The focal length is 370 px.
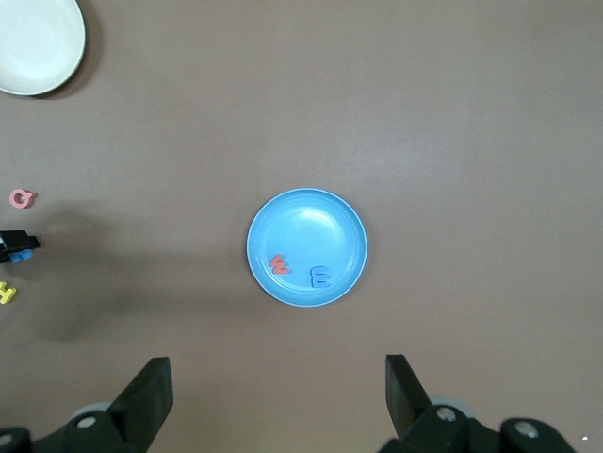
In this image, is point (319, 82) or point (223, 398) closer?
point (319, 82)

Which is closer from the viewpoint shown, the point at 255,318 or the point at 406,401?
the point at 406,401

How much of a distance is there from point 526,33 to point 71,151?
30.87 inches

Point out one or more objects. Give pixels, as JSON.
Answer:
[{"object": "yellow letter", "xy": [7, 294]}]

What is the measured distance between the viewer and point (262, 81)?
60.3cm

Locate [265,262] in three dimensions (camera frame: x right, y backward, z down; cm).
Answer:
(-6.4, -61.9, 5.9)

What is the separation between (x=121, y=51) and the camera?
600 mm

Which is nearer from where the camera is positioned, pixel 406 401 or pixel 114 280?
pixel 406 401

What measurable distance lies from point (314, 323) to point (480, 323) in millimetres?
291

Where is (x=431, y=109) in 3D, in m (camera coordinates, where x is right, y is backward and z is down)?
(0.213, -0.604, -0.198)

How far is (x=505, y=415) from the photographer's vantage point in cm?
64.7

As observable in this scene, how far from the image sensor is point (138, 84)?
0.604 meters

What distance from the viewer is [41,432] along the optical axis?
0.660 meters

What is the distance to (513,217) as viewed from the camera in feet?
2.022

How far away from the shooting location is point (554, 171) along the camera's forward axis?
23.98 inches

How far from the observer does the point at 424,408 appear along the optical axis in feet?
0.369

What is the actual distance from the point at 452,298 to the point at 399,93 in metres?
0.359

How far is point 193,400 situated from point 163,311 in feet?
0.559
